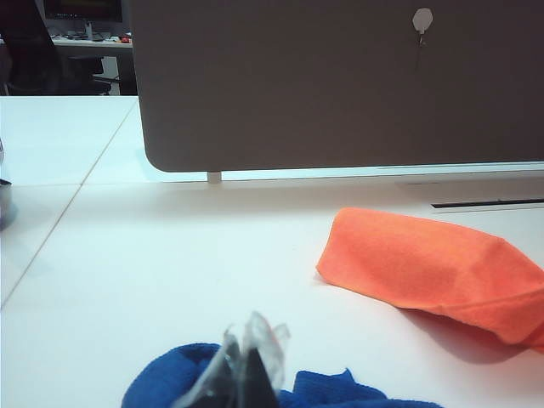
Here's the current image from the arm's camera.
### Now determine: the spot at 120,69 or the hump at 425,268, which is farther from the camera?
the spot at 120,69

### Now determine: the spot at 398,365 or the spot at 354,279, which is farther from the camera?
the spot at 354,279

### Now determine: the spot at 13,389 or the spot at 435,199, which is farther from the camera?
the spot at 435,199

